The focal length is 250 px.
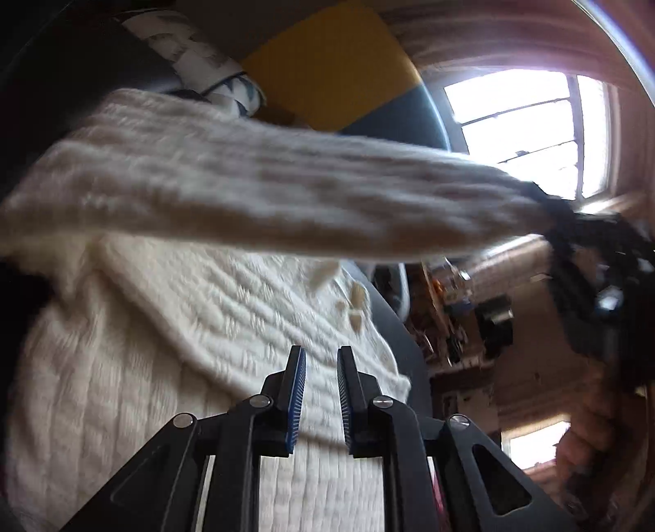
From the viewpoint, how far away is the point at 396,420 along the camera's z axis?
0.213 feet

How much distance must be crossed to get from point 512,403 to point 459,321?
5.340ft

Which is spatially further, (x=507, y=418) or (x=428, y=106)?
(x=507, y=418)

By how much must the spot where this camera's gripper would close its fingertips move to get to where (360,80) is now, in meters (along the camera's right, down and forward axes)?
(0.114, -0.685, 0.464)

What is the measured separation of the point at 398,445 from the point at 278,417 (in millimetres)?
38

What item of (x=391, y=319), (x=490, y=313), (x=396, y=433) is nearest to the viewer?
(x=396, y=433)

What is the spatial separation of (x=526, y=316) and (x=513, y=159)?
2.133 m

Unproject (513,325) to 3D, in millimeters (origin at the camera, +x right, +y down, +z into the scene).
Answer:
(2278, 469, 2369)

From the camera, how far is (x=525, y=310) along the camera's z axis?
2.225m

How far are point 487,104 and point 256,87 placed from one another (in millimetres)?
1172

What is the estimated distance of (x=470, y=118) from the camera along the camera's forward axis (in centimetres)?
93.8

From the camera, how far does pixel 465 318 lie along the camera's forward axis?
2.117m

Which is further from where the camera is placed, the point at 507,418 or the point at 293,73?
the point at 507,418

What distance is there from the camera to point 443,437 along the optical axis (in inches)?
2.39

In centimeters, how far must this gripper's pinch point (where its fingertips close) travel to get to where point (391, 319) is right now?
42.6

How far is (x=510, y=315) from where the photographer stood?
212.5 centimetres

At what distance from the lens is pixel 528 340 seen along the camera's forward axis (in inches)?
89.58

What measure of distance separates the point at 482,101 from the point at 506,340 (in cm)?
244.7

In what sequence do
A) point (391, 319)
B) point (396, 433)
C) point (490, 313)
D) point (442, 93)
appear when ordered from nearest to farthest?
point (396, 433) < point (391, 319) < point (442, 93) < point (490, 313)

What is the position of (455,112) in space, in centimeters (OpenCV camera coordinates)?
(66.9, -88.8, 93.0)

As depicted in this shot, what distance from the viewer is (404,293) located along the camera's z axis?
74.3 centimetres

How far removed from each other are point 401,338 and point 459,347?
154.5 centimetres

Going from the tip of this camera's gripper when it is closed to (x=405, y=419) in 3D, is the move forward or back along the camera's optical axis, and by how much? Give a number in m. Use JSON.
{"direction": "back", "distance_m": 0.066}

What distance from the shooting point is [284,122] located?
669 mm

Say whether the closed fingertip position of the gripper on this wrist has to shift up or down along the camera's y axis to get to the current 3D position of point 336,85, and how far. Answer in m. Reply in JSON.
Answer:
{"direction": "up", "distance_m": 0.660}

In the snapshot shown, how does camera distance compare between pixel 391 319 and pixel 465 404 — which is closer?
pixel 391 319

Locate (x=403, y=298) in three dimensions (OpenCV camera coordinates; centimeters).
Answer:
(23.8, 3.6, 73.4)
